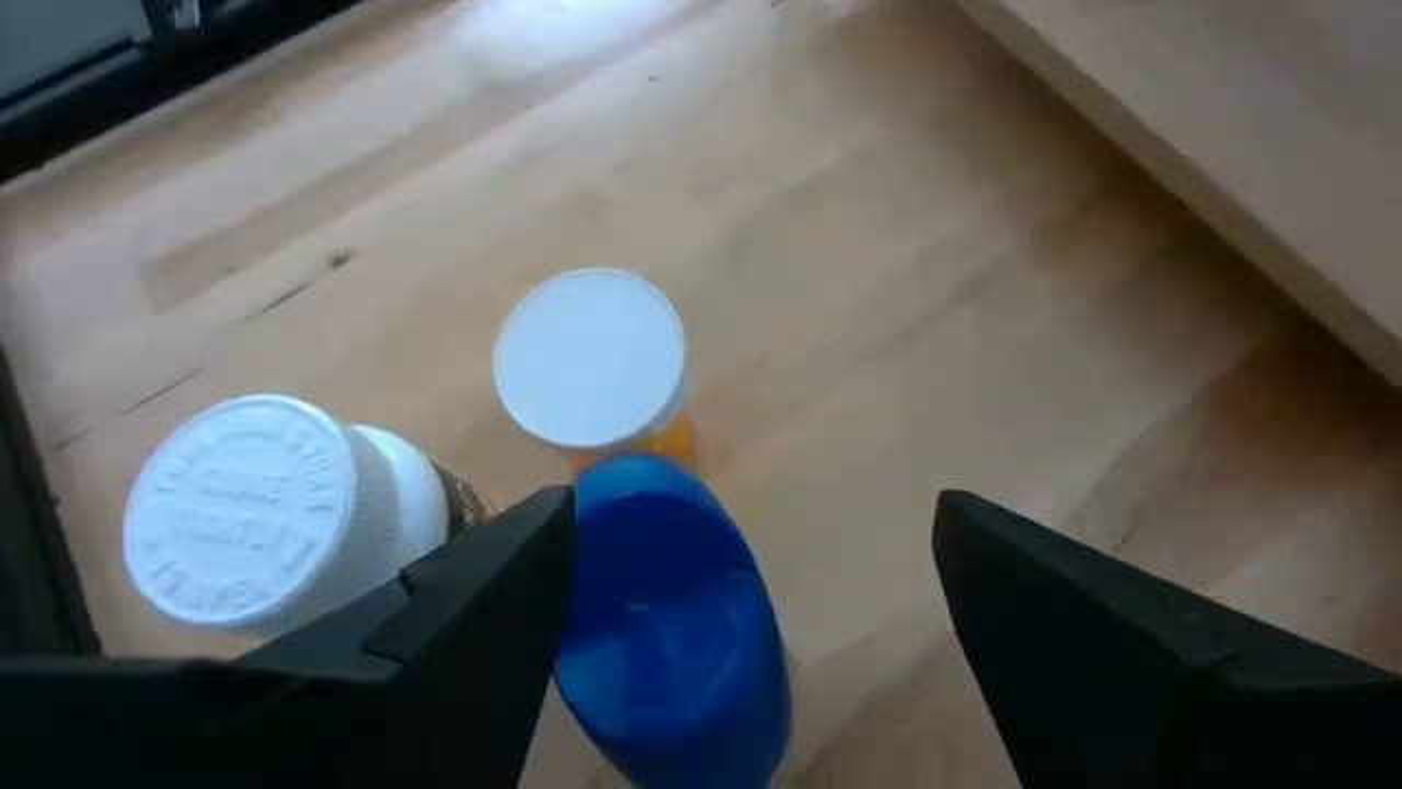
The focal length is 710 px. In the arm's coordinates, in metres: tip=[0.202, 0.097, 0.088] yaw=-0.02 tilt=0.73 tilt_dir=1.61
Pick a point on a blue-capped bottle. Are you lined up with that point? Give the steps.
Blue-capped bottle: pixel (669, 625)
Spot straight below the gripper: (761, 600)
Offset right in the picture ≈ -0.016 m
Offset up in the picture ≈ -0.014 m
Picture right, in the arm's axes = (cos(yaw), sin(yaw)) = (cos(-0.02), sin(-0.02)) = (1.000, -0.020)
Picture up, in the arm's axes = (-sin(yaw), cos(yaw)) = (0.020, 1.000)
Move = offset right × picture right + offset up × picture up = -0.016 × (1.000, -0.020) + (-0.014) × (0.020, 1.000) = (-0.016, -0.014) m
Goal = tip + move = (0.202, 0.097) + (-0.016, -0.014) = (0.186, 0.083) m
Distance to move = √((-0.016)² + (-0.014)²) = 0.021 m
Lined up (within 0.02 m)? 0.021 ≥ 0.02, so no
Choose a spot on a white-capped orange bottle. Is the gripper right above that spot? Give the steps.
White-capped orange bottle: pixel (592, 362)
Spot straight below the gripper: (761, 600)
Offset right in the picture ≈ -0.038 m
Offset up in the picture ≈ 0.046 m
Picture right, in the arm's axes = (cos(yaw), sin(yaw)) = (cos(-0.02), sin(-0.02)) = (1.000, -0.020)
Picture up, in the arm's axes = (-sin(yaw), cos(yaw)) = (0.020, 1.000)
Move = offset right × picture right + offset up × picture up = -0.038 × (1.000, -0.020) + 0.046 × (0.020, 1.000) = (-0.037, 0.047) m
Goal = tip + move = (0.202, 0.097) + (-0.037, 0.047) = (0.165, 0.144) m
Distance to move = √((-0.037)² + 0.047²) = 0.060 m
Lined up (within 0.02 m)? 0.060 ≥ 0.02, so no
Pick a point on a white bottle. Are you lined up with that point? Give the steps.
White bottle: pixel (253, 507)
Spot straight below the gripper: (761, 600)
Offset right in the picture ≈ -0.092 m
Offset up in the picture ≈ 0.006 m
Picture right, in the arm's axes = (cos(yaw), sin(yaw)) = (cos(-0.02), sin(-0.02)) = (1.000, -0.020)
Picture up, in the arm's axes = (-sin(yaw), cos(yaw)) = (0.020, 1.000)
Move = offset right × picture right + offset up × picture up = -0.092 × (1.000, -0.020) + 0.006 × (0.020, 1.000) = (-0.092, 0.008) m
Goal = tip + move = (0.202, 0.097) + (-0.092, 0.008) = (0.110, 0.105) m
Distance to move = √((-0.092)² + 0.008²) = 0.092 m
Lined up (within 0.02 m)? 0.092 ≥ 0.02, so no
